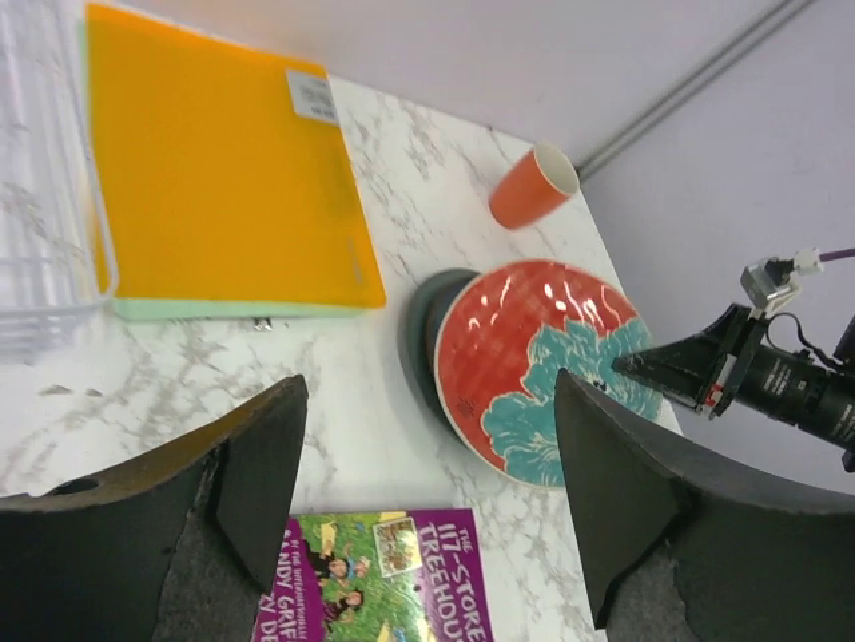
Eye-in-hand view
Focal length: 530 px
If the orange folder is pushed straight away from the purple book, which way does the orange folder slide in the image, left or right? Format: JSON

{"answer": "left"}

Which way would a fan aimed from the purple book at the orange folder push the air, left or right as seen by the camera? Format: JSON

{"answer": "left"}

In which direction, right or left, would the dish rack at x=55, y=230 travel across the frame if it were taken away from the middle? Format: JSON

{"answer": "left"}

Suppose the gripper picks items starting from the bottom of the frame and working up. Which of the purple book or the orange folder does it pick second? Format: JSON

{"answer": "the orange folder"}

